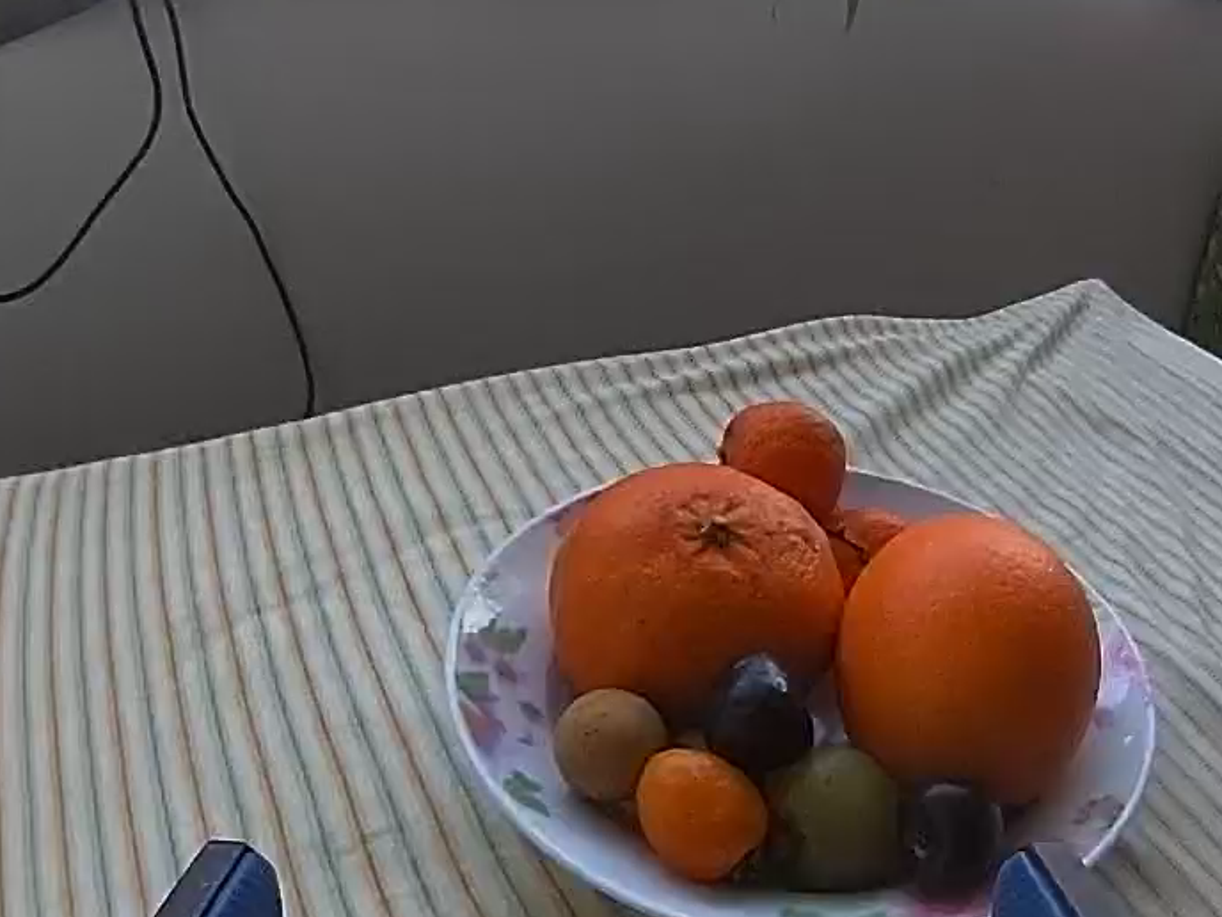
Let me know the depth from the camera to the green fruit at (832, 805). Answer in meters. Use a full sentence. The range from the camera to the green fruit at (832, 805) is 0.22 meters.
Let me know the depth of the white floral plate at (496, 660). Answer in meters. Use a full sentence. The range from the camera to the white floral plate at (496, 660) is 0.27 meters.
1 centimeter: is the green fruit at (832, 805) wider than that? Yes
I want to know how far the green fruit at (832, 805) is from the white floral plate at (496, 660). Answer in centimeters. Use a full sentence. From the green fruit at (832, 805) to the white floral plate at (496, 660) it is 9 centimeters.
